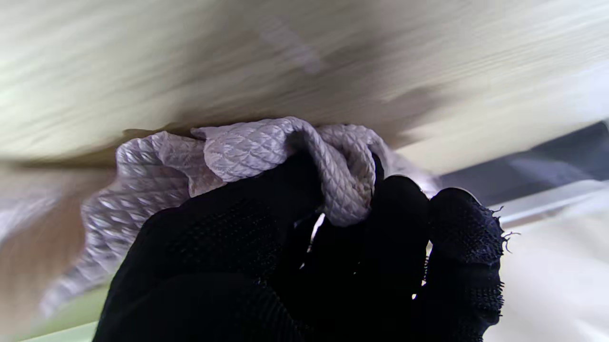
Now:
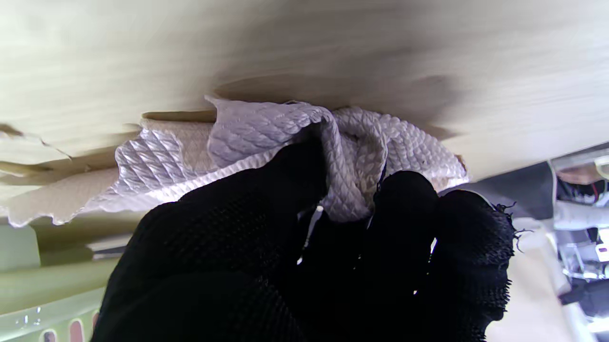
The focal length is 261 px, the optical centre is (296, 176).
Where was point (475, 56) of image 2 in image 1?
[565, 56]
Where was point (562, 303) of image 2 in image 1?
out of view
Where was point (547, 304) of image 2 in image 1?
out of view
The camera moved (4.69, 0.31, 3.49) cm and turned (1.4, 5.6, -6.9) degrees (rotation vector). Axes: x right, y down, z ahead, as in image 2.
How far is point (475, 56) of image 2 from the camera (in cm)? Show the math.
Same point in image 1: (565, 56)
Lens distortion: too large to triangulate
Depth ≈ 7.3 cm
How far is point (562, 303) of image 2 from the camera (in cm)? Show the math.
Same point in image 1: out of view, so can't triangulate
Depth ≈ 45.2 cm
